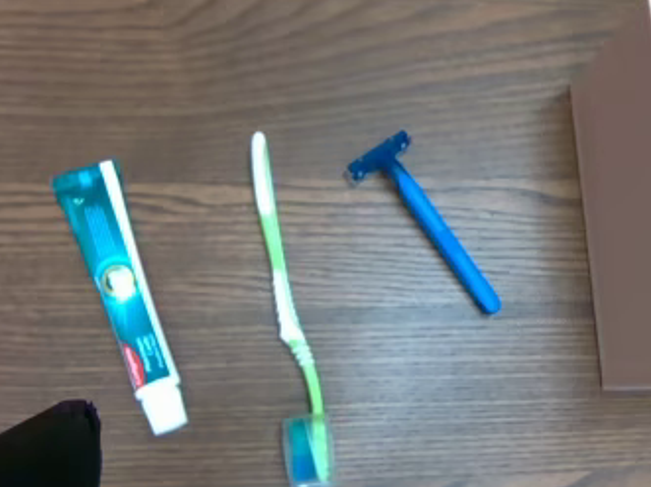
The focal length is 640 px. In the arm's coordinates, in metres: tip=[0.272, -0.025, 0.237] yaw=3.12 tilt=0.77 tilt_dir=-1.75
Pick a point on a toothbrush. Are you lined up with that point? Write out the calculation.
Toothbrush: at (264, 185)
Going straight down, the gripper lands at: (341, 415)
Gap right in the picture ≈ -0.047 m
Gap up in the picture ≈ 0.119 m
Picture right, in the arm's axes = (cos(yaw), sin(yaw)) = (cos(3.12), sin(3.12)) = (-1.000, 0.022)
Picture up, in the arm's axes = (-sin(yaw), cos(yaw)) = (-0.022, -1.000)
Move = gap right × picture right + gap up × picture up = -0.047 × (-1.000, 0.022) + 0.119 × (-0.022, -1.000) = (0.044, -0.120) m
Goal = tip + move = (0.272, -0.025) + (0.044, -0.120) = (0.316, -0.145) m
Length of the move = √(0.044² + (-0.120)²) = 0.128 m
Lined up (within 0.02 m)? 0.128 ≥ 0.02, so no
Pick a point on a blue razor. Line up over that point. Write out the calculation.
Blue razor: at (382, 158)
Going straight down, the gripper lands at: (341, 415)
Gap right in the picture ≈ 0.016 m
Gap up in the picture ≈ 0.137 m
Picture right, in the arm's axes = (cos(yaw), sin(yaw)) = (cos(3.12), sin(3.12)) = (-1.000, 0.022)
Picture up, in the arm's axes = (-sin(yaw), cos(yaw)) = (-0.022, -1.000)
Move = gap right × picture right + gap up × picture up = 0.016 × (-1.000, 0.022) + 0.137 × (-0.022, -1.000) = (-0.019, -0.137) m
Goal = tip + move = (0.272, -0.025) + (-0.019, -0.137) = (0.253, -0.162) m
Length of the move = √((-0.019)² + (-0.137)²) = 0.138 m
Already lined up (within 0.02 m)? 0.138 ≥ 0.02, so no
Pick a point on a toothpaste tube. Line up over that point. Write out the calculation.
Toothpaste tube: at (89, 187)
Going straight down, the gripper lands at: (341, 415)
Gap right in the picture ≈ -0.136 m
Gap up in the picture ≈ 0.113 m
Picture right, in the arm's axes = (cos(yaw), sin(yaw)) = (cos(3.12), sin(3.12)) = (-1.000, 0.022)
Picture up, in the arm's axes = (-sin(yaw), cos(yaw)) = (-0.022, -1.000)
Move = gap right × picture right + gap up × picture up = -0.136 × (-1.000, 0.022) + 0.113 × (-0.022, -1.000) = (0.134, -0.116) m
Goal = tip + move = (0.272, -0.025) + (0.134, -0.116) = (0.406, -0.141) m
Length of the move = √(0.134² + (-0.116)²) = 0.177 m
Already lined up (within 0.02 m)? 0.177 ≥ 0.02, so no
